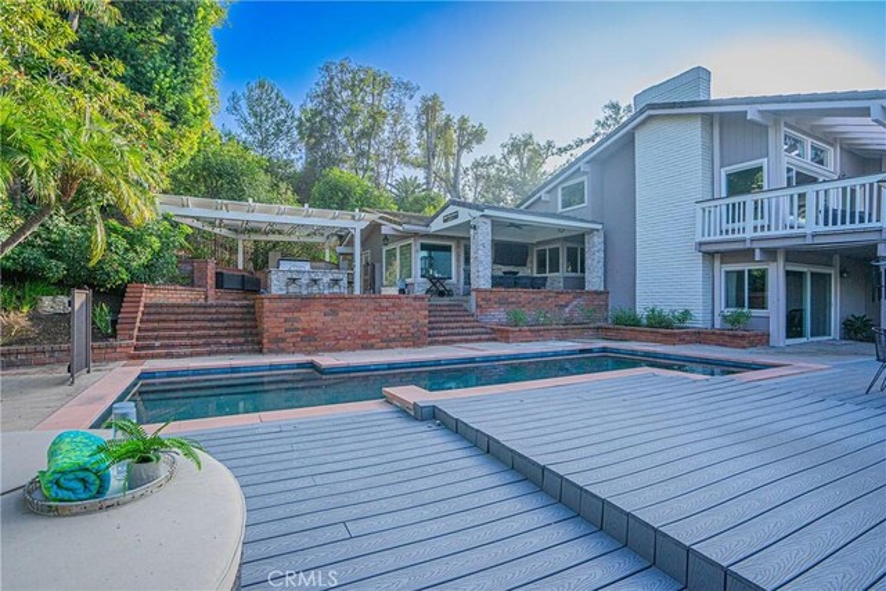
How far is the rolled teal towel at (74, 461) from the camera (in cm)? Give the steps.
Endpoints: (38, 474), (110, 474)
Actual size: about 24.6 cm
Size in pixels = 110 - 38 = 72 px
Focal length: about 440 px
Distance = focal length * actual size / size in pixels = 440 * 24.6 / 72 = 150.3 cm
